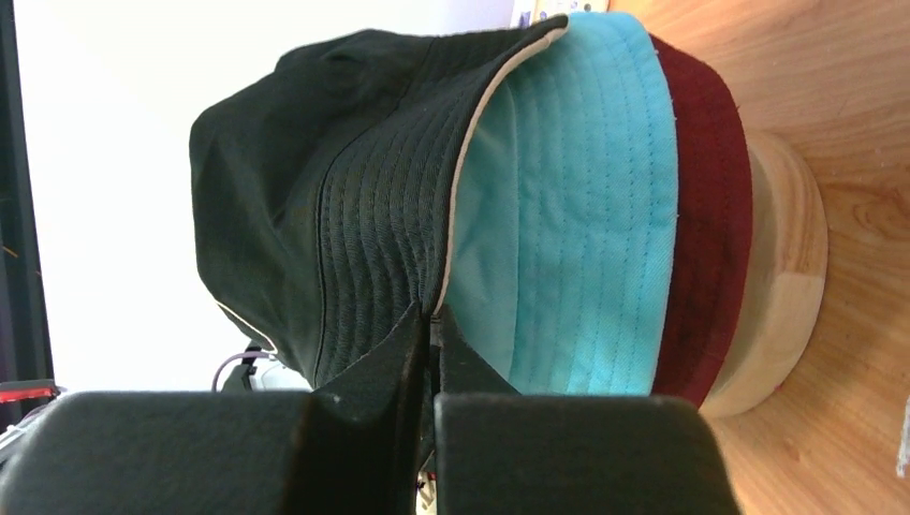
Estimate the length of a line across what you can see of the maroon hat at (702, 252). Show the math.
Actual size ≈ 12.1 cm
Opposite edges: (702, 62), (702, 401)
Apparent size = 401 - 62 = 339 px
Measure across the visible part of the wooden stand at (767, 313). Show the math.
Actual size ≈ 11.3 cm
Opposite edges: (752, 407), (795, 154)
Apparent size = √((795 - 752)² + (407 - 154)²) = 257 px
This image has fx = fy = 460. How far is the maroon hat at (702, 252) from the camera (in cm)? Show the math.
Depth = focal length × actual size / apparent size = 460 × 12.1 / 339 = 16.4 cm
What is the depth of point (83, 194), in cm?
88.2
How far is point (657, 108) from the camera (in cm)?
14.0
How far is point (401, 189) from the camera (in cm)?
14.2
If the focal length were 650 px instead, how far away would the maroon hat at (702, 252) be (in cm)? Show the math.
Depth = focal length × actual size / apparent size = 650 × 12.1 / 339 = 23.2 cm
